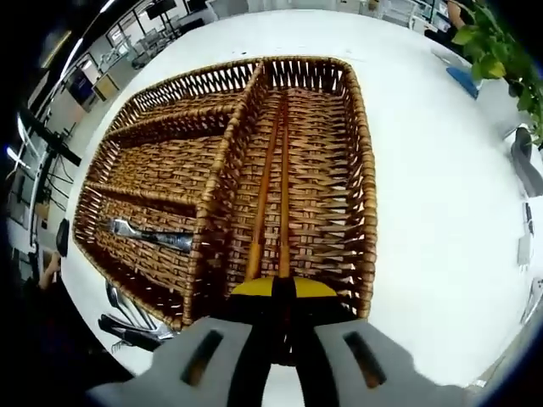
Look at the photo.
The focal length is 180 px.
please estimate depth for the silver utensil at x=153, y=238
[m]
0.138 m
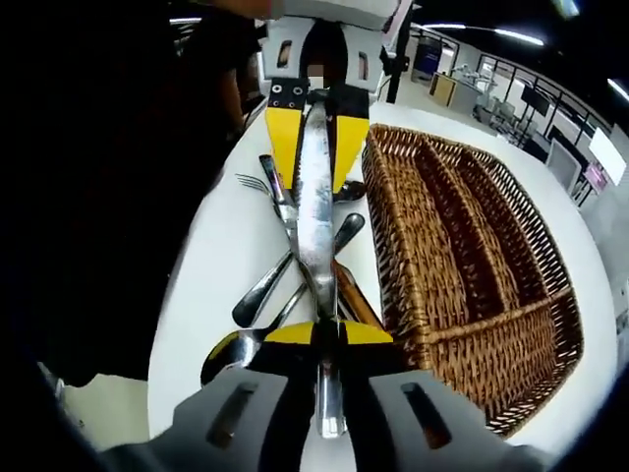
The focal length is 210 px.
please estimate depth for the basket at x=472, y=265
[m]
0.152 m
